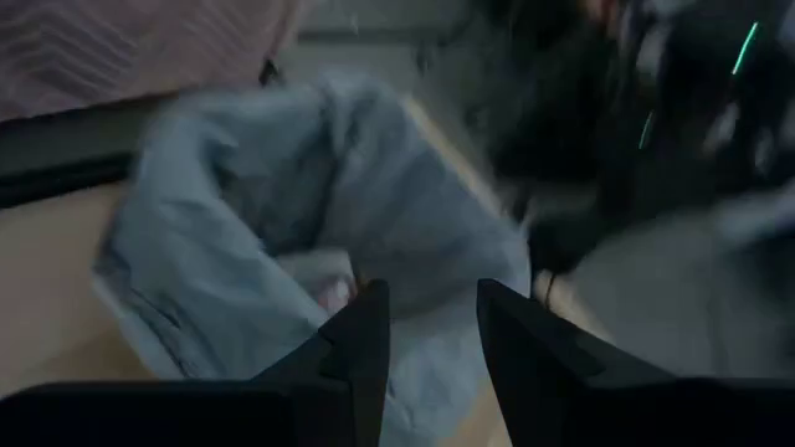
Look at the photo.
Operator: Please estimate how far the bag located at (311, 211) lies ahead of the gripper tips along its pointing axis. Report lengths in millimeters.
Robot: 225
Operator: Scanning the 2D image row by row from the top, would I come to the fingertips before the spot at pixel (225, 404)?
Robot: yes
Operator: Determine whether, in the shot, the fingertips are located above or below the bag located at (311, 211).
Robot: below
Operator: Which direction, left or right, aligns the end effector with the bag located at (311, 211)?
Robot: left
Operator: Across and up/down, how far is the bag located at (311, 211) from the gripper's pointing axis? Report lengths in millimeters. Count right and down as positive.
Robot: -86, 48
